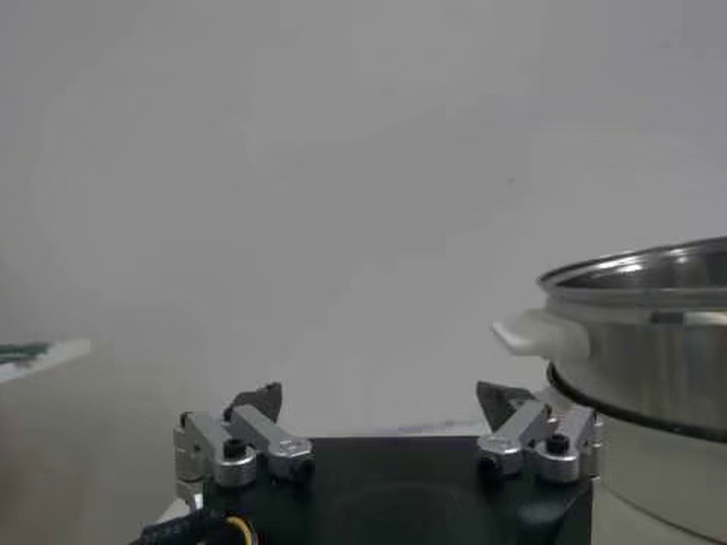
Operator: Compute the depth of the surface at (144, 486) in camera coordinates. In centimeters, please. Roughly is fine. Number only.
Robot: 72
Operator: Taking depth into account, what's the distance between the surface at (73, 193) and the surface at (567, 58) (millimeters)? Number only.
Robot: 724
